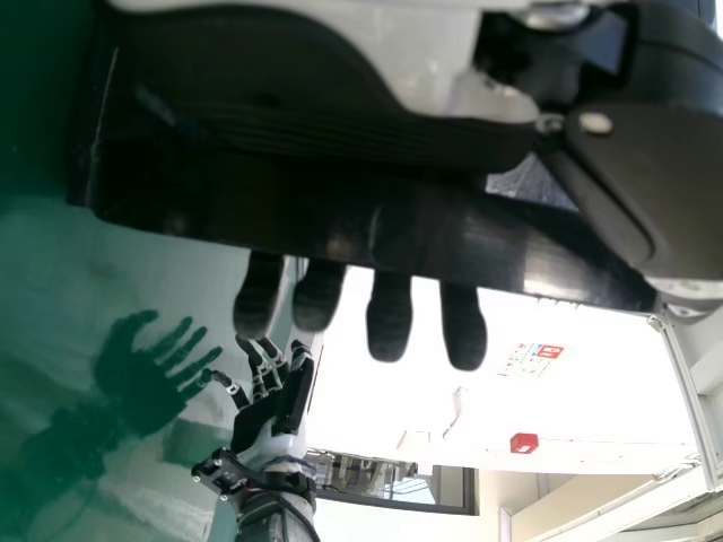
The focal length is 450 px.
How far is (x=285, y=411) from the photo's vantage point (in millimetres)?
330

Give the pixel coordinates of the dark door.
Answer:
(373, 230)
